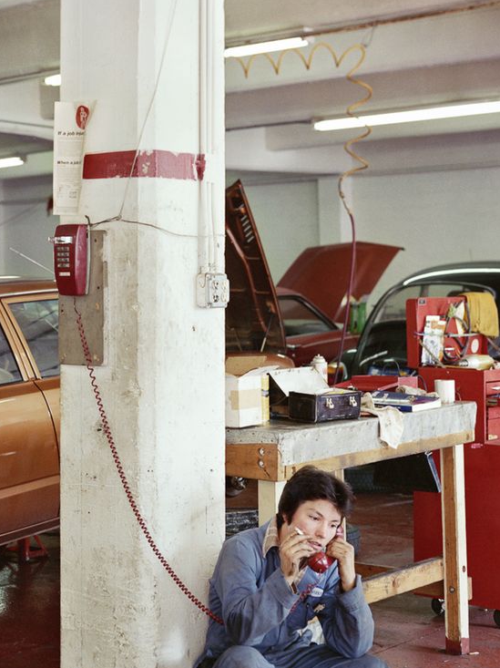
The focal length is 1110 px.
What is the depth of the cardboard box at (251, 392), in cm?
431.2
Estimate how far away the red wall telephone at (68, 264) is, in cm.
388.5
